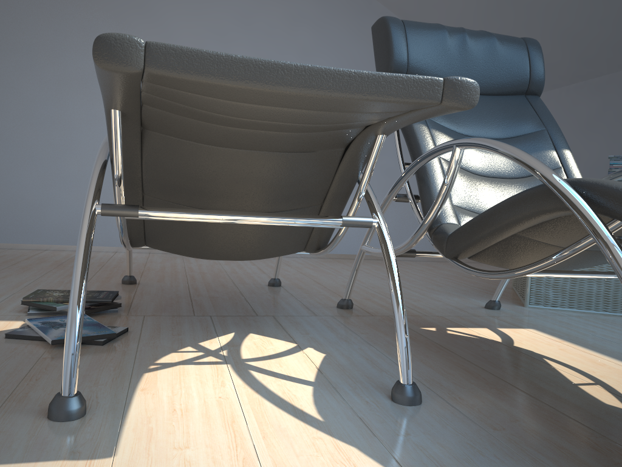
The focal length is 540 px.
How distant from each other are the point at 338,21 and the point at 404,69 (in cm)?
266

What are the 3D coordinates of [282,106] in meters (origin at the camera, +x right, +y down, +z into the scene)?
(-0.05, -0.22, 0.95)

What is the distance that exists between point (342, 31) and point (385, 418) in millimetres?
3965

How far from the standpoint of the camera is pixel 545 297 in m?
2.72

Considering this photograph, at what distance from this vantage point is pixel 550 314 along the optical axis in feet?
8.47

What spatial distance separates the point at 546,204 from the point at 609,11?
2.78 m

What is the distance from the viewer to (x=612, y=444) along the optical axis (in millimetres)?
1119

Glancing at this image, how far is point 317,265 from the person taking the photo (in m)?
4.08

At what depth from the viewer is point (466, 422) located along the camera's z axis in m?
1.19

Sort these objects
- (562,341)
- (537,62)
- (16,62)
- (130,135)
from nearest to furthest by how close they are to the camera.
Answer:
(130,135), (562,341), (537,62), (16,62)

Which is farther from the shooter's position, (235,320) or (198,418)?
(235,320)

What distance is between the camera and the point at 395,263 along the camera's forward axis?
1.42m

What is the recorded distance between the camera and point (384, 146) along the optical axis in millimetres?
4709

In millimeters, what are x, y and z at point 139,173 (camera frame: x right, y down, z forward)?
(-477, -166, 1498)

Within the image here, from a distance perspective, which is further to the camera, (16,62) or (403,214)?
(403,214)

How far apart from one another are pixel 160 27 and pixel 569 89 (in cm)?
323

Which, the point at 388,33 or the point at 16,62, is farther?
the point at 16,62

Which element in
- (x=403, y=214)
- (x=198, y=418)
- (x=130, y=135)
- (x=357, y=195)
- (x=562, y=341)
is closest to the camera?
(x=198, y=418)

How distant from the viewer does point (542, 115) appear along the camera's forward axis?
86.6 inches

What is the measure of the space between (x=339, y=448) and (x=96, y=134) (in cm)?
371

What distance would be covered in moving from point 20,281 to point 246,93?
2273mm

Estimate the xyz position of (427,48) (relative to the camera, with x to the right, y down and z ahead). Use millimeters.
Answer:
(470, -748, 2178)

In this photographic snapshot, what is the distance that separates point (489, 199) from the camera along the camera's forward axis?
189 centimetres
